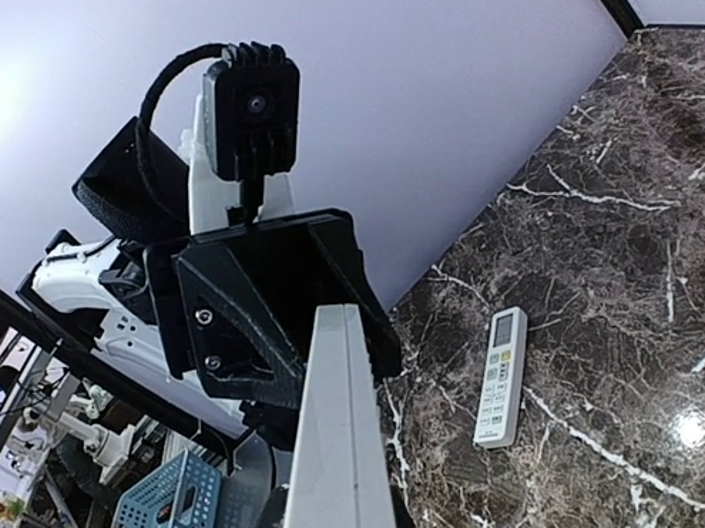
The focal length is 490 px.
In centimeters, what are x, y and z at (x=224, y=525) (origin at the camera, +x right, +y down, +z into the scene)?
(-19.8, 41.3, 67.5)

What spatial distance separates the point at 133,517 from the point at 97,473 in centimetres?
344.5

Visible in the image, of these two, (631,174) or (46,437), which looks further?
(46,437)

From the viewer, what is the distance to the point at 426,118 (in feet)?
2.184

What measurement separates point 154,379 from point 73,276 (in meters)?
0.401

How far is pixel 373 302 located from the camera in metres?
0.175

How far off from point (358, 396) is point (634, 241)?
44.4cm

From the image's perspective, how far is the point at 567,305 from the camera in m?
0.462

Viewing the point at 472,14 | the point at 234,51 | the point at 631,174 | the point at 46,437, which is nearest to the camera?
the point at 234,51

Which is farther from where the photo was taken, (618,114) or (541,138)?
(541,138)

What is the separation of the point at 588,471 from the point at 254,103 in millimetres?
356

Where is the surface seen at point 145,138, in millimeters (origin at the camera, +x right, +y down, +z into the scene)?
(-109, -67, 237)

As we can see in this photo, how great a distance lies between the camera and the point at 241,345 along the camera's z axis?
197 mm

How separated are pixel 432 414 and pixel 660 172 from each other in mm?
365

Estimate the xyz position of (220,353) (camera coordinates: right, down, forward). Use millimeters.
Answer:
(-56, 38, 199)

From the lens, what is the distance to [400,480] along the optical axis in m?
0.487

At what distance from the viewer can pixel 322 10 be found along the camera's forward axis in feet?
1.924

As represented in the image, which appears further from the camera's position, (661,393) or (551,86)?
(551,86)

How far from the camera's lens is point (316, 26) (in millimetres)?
593

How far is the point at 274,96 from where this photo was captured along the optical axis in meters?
0.181

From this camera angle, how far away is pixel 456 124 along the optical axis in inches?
26.62

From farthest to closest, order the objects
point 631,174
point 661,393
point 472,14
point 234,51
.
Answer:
point 472,14 > point 631,174 > point 661,393 > point 234,51

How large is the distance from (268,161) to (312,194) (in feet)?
1.589
